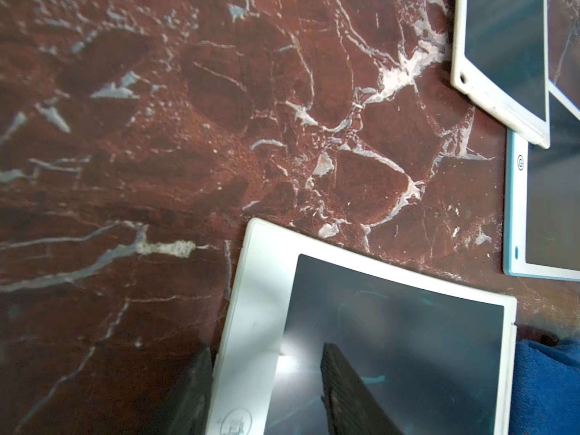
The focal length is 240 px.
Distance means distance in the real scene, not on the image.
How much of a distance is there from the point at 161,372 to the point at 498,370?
0.255 m

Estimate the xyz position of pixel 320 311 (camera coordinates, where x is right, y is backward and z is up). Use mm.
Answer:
(14, -122, -43)

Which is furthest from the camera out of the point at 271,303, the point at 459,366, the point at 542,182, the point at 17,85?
the point at 542,182

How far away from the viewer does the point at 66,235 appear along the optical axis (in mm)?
72

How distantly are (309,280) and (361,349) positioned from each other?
0.051 metres

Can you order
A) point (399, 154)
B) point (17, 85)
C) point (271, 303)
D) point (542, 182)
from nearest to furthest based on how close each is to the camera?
1. point (17, 85)
2. point (271, 303)
3. point (399, 154)
4. point (542, 182)

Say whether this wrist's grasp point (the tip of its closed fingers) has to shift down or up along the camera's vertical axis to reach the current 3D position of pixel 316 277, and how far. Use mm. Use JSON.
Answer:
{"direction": "up", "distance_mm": 23}

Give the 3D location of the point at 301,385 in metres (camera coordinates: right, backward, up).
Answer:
(0.005, -0.116, -0.074)

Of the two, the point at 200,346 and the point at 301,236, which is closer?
the point at 200,346

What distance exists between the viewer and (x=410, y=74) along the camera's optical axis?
0.168 meters

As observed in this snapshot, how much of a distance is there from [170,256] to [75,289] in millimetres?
30

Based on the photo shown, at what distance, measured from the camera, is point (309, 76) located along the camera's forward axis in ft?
0.408

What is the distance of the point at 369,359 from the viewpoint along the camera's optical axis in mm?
139

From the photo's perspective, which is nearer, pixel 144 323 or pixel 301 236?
pixel 144 323

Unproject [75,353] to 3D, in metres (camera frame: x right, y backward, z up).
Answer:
(-0.070, -0.073, -0.042)

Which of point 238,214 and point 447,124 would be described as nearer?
point 238,214

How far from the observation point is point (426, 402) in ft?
0.539

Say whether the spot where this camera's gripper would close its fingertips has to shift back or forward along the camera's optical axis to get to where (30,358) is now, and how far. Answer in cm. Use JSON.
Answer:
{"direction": "back", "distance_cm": 2.8}

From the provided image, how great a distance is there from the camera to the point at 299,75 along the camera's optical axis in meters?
0.121

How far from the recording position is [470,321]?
194mm

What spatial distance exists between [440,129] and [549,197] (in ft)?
0.603

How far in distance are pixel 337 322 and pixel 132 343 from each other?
0.092m

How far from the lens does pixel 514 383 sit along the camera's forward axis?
0.738ft

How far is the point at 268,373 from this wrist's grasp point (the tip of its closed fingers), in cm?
1.9

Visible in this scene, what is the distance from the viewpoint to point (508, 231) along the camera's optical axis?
0.747 ft

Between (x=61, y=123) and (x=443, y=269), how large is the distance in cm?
22.2

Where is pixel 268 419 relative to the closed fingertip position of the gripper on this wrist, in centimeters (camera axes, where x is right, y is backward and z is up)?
(0.0, -1.1, -3.2)
